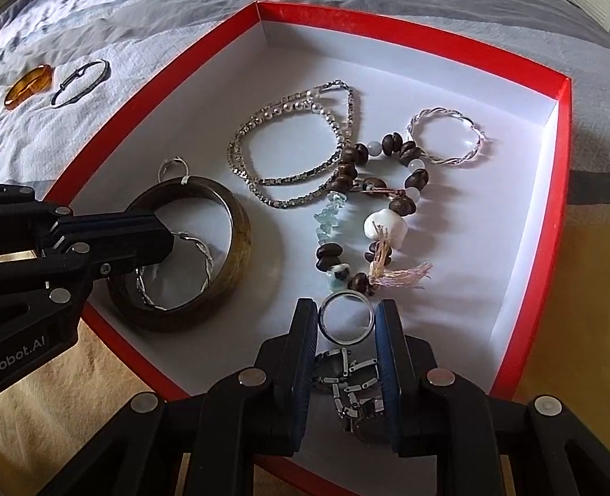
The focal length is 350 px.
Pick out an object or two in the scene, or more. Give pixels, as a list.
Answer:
- brown bead string (367,195)
- silver link chain (346,380)
- metal ring (346,315)

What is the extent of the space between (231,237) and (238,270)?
0.048 ft

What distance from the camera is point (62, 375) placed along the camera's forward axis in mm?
131

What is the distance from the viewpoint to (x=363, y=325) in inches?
5.04

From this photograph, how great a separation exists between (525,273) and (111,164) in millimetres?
205

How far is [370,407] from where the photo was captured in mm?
110

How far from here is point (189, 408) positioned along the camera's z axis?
72 mm

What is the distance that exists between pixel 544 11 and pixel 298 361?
42.8 cm

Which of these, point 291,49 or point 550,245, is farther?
point 291,49

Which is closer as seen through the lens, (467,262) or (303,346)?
(303,346)

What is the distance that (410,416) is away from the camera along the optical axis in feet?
0.22

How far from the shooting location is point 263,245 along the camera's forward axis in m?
0.15

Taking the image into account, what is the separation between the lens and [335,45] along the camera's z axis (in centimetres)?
19.9

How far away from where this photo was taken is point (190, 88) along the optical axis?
0.19m

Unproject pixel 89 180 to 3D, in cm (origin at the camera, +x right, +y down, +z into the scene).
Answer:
(-11.6, -3.3, 16.1)

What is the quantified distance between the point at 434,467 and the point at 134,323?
0.429 feet

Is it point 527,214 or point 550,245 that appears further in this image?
point 527,214

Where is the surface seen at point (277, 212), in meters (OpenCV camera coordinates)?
(-0.013, -0.016, 0.161)
